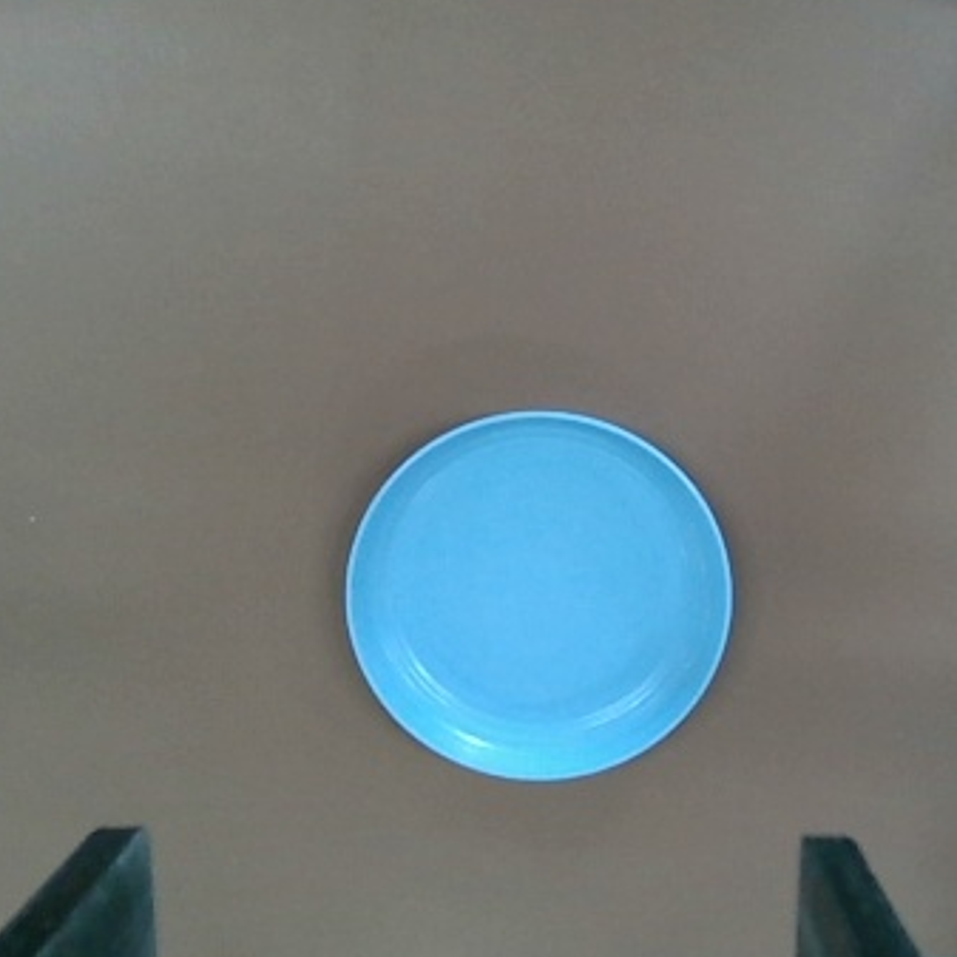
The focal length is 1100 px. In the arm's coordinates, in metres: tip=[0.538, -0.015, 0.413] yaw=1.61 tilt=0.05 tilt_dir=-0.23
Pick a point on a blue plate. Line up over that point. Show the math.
Blue plate: pixel (540, 586)
Going straight down, the gripper lands at: (539, 449)
Offset right in the picture ≈ 0.000 m
Offset up in the picture ≈ -0.074 m
Picture right, in the arm's axes = (cos(yaw), sin(yaw)) = (cos(1.61), sin(1.61)) = (-0.039, 0.999)
Picture up, in the arm's axes = (-sin(yaw), cos(yaw)) = (-0.999, -0.039)
Move = offset right × picture right + offset up × picture up = 0.000 × (-0.039, 0.999) + (-0.074) × (-0.999, -0.039) = (0.074, 0.003) m
Goal = tip + move = (0.538, -0.015) + (0.074, 0.003) = (0.612, -0.012) m
Distance to move = √(0.074² + 0.003²) = 0.074 m
Already lined up (within 0.02 m)? 0.074 ≥ 0.02, so no
